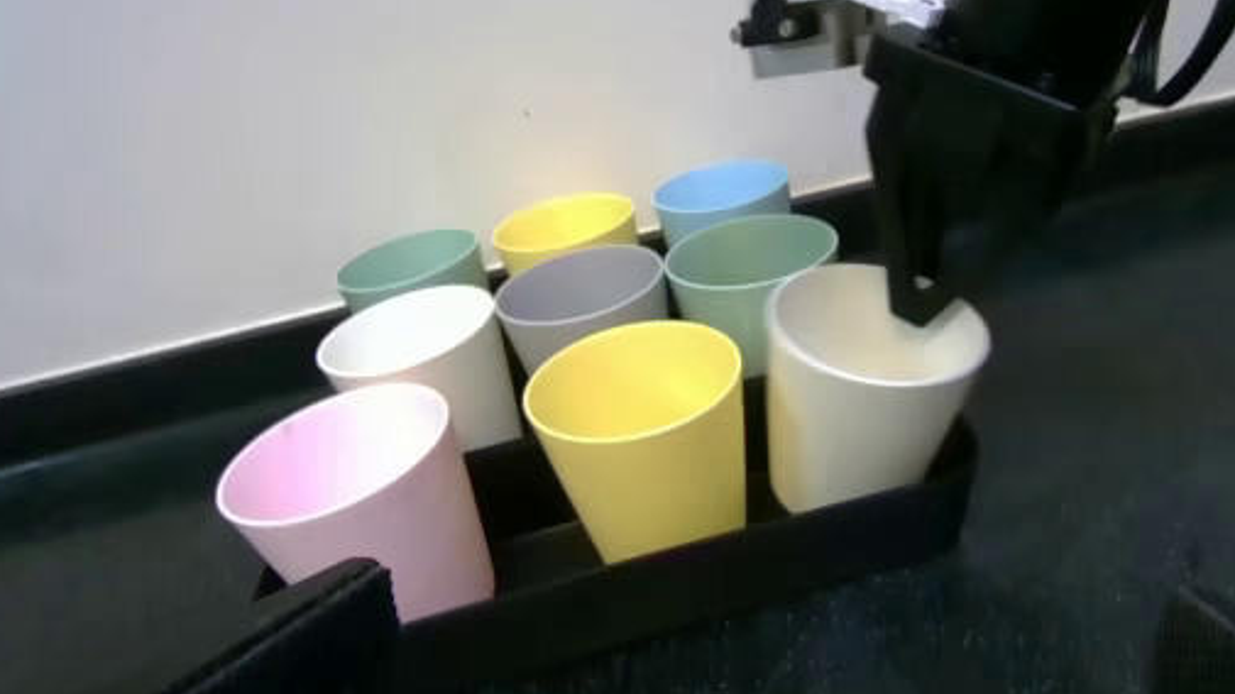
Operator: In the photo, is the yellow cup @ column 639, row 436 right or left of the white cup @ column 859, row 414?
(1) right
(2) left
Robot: 2
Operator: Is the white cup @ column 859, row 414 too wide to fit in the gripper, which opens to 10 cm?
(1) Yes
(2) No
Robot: 2
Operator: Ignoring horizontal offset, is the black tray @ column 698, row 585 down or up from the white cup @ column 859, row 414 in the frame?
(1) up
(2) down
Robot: 2
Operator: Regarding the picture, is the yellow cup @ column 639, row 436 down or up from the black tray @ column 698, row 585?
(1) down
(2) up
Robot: 2
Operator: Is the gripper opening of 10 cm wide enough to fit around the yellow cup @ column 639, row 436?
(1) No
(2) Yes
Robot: 2
